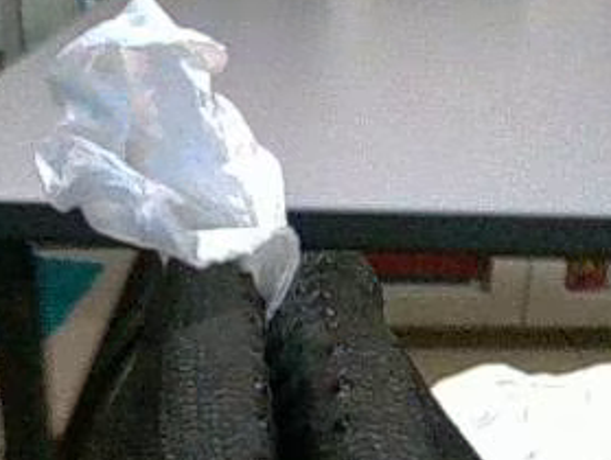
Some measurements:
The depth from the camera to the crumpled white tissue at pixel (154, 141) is 8.8 cm.
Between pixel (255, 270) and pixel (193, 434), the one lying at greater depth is pixel (255, 270).
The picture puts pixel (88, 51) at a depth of 8.9 cm.
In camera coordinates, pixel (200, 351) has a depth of 7.0 cm.
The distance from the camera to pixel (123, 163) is 8.8 cm.
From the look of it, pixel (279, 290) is 8.6 cm from the camera.
